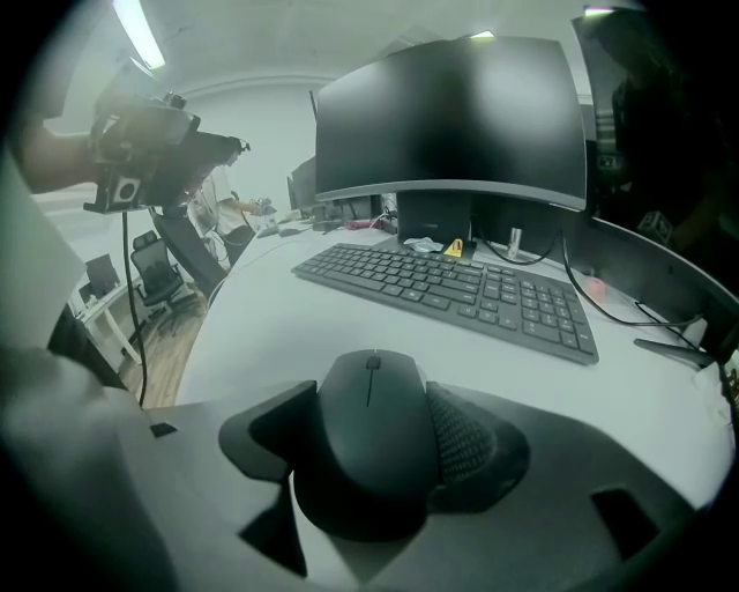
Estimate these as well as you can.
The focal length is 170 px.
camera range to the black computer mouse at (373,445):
6.9 cm.
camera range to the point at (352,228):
67.5 cm.
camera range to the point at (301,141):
203.8 cm.
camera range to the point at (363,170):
31.3 cm.
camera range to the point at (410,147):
24.8 cm.
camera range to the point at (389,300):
19.1 cm.
